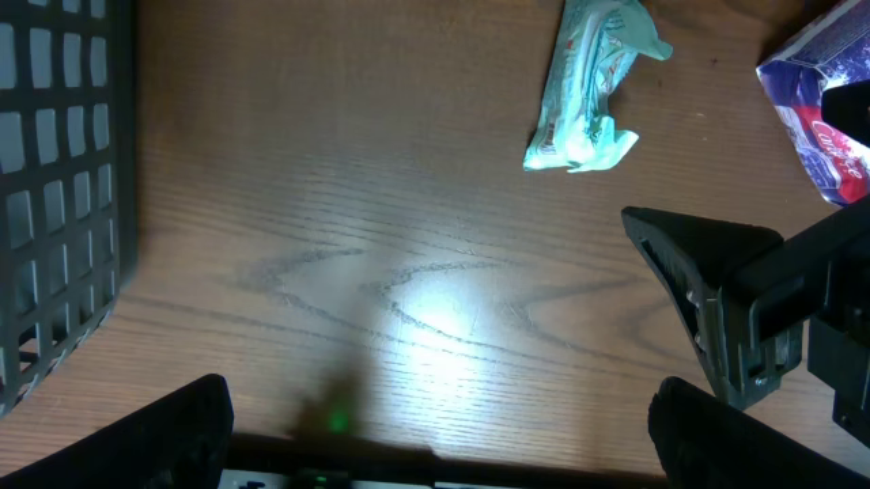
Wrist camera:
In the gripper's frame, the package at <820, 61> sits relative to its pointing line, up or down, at six centimetres up.
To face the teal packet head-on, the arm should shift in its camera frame up.
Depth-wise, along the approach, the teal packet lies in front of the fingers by twenty centimetres.
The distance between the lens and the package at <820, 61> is twenty-five centimetres.
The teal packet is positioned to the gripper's right.
